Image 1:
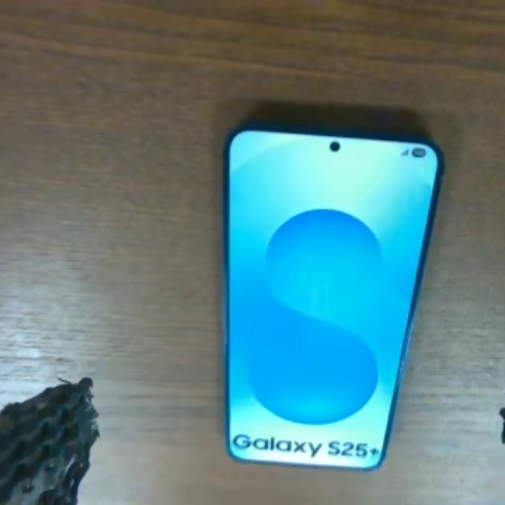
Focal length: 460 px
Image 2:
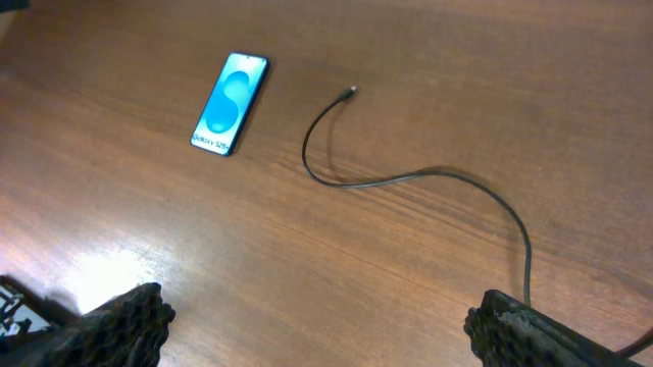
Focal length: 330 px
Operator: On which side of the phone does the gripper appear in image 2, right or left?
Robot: right
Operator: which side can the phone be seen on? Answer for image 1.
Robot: right
